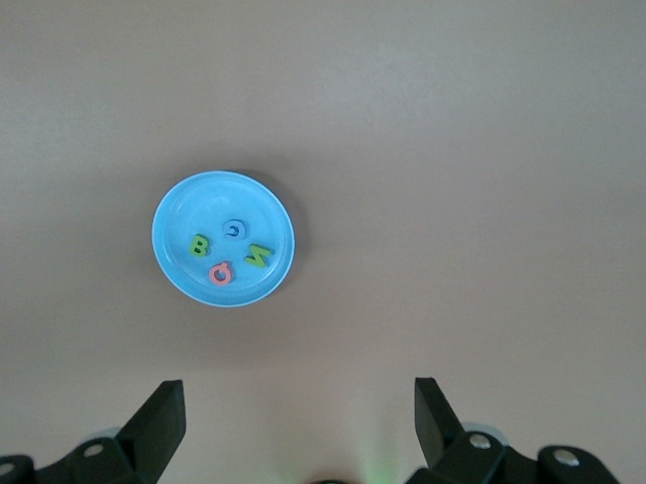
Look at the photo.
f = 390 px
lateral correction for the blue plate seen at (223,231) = left
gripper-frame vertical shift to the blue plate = up 3 cm
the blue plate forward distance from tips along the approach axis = 40 cm
